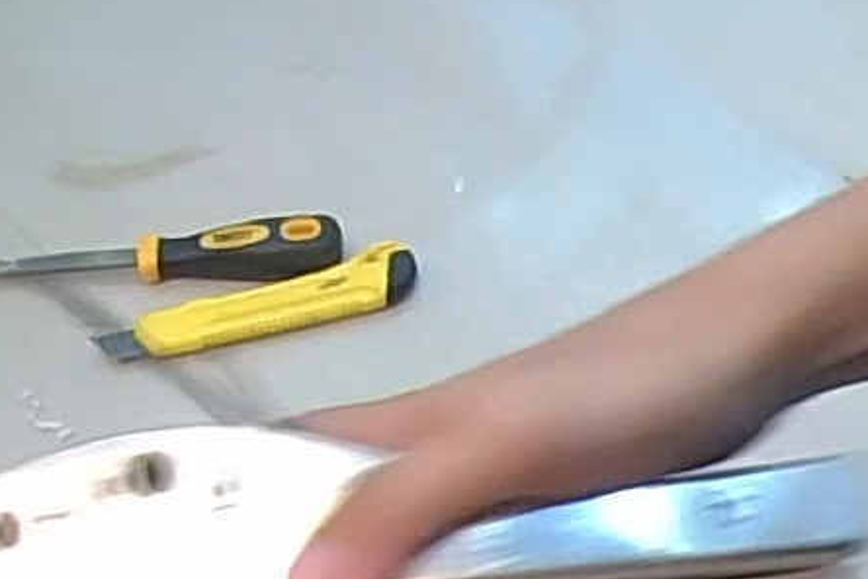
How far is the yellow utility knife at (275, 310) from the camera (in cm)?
60.3
